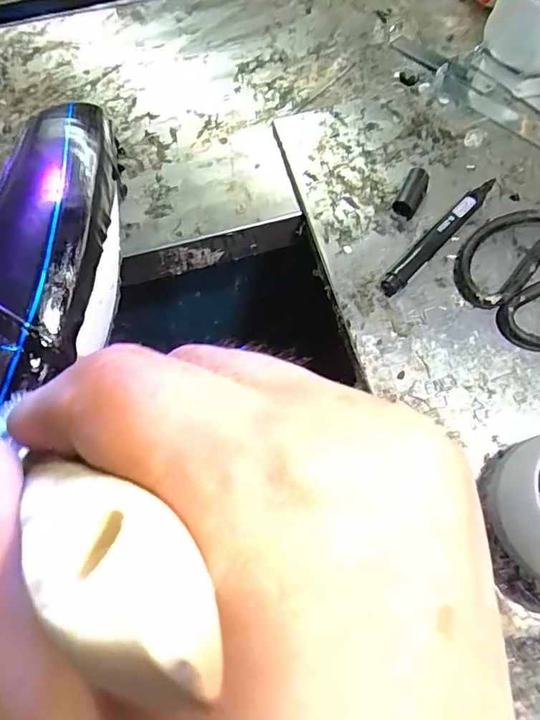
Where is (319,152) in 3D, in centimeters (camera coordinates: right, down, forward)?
(4.1, -17.2, 40.4)

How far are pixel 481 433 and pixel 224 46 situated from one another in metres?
0.419

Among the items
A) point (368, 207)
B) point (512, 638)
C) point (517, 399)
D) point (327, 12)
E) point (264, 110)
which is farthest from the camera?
point (327, 12)

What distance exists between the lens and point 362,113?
0.420 metres

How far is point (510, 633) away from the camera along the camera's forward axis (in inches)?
11.04

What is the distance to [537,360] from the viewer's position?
34.0 cm

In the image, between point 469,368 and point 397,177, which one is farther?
point 397,177

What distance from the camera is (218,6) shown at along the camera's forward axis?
1.609ft

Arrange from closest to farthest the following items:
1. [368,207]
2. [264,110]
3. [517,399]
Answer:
1. [517,399]
2. [368,207]
3. [264,110]

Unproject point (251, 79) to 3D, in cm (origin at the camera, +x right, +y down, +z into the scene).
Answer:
(-1.7, -25.9, 44.9)

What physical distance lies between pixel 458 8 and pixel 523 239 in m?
0.266

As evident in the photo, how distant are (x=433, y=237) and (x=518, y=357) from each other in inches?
4.12

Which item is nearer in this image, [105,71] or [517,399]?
[517,399]

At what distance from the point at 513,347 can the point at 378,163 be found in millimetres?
183

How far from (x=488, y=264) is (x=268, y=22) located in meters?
0.326

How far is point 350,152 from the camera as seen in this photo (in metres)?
0.405

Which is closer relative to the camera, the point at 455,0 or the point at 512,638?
the point at 512,638

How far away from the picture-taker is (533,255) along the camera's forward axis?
0.360 metres

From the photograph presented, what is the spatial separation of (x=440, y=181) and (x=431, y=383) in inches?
6.76

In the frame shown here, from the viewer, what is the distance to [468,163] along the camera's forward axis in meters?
0.398

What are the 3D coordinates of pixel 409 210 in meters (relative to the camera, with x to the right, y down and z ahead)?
(0.106, -0.114, 0.372)

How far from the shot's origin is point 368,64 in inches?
17.73

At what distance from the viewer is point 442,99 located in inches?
16.74
